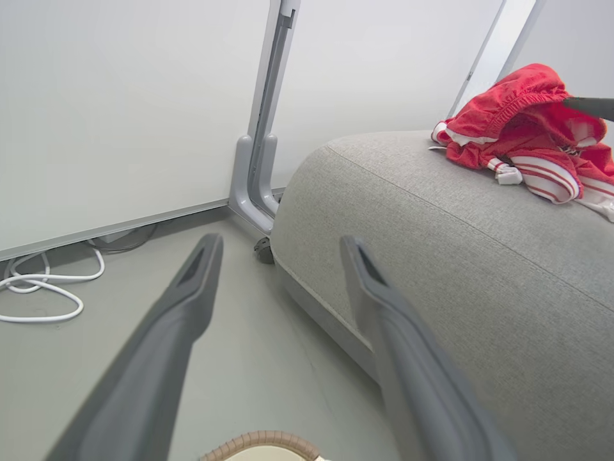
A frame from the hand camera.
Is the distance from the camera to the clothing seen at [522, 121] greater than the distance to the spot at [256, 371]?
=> no
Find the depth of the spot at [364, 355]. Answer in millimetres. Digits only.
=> 471
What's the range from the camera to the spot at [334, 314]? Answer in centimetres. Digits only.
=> 48.7
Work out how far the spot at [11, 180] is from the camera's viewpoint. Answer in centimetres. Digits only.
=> 42.0
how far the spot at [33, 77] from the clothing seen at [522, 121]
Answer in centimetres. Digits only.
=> 64.2
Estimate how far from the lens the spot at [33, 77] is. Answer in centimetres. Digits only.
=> 37.7
